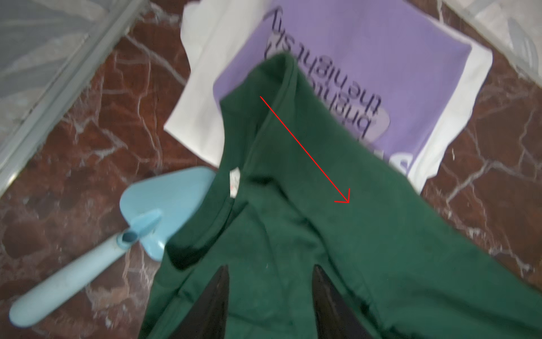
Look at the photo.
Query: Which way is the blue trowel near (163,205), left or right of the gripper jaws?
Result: left
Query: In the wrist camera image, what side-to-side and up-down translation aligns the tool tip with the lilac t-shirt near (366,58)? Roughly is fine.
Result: right by 10 cm, up by 9 cm
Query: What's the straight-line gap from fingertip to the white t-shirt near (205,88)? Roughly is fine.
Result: 15 cm
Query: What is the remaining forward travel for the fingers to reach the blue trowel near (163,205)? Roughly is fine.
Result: 8 cm
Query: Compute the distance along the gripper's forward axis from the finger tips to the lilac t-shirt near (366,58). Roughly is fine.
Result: 15 cm
